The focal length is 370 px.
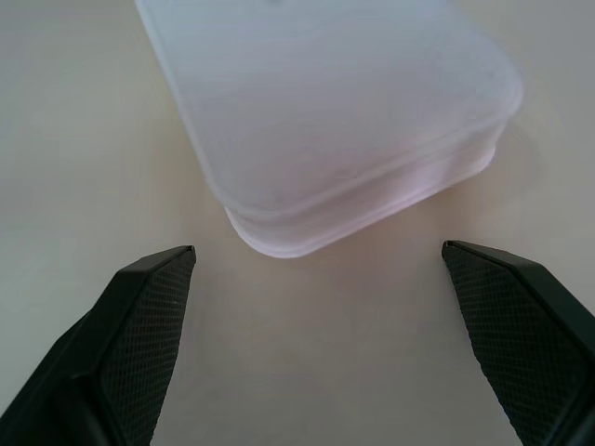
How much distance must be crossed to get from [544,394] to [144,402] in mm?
70

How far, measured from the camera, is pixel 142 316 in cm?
6.7

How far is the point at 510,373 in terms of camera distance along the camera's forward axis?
71 millimetres

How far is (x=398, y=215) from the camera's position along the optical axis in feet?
0.35

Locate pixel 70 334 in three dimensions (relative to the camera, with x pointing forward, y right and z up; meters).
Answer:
(0.061, -0.037, -0.019)

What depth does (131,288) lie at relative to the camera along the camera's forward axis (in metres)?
0.07

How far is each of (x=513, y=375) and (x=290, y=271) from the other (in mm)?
56

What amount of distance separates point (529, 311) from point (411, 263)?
0.122 ft

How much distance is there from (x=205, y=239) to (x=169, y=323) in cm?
3.2

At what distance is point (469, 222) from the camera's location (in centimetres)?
10.5

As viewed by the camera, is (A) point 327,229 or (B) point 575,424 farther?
(A) point 327,229

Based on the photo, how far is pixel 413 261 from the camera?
0.10 meters

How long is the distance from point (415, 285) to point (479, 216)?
0.03 m

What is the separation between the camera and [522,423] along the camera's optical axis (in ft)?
0.22

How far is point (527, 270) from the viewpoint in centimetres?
7.1

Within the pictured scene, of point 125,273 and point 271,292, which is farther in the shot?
point 271,292

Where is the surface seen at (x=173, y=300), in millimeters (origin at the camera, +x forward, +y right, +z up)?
(84, -27, -18)

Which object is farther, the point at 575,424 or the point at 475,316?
the point at 475,316

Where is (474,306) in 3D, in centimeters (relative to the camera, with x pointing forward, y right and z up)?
(8.6, 4.3, -2.0)

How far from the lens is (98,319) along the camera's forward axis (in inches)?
2.41

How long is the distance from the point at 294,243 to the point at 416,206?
3.9 centimetres
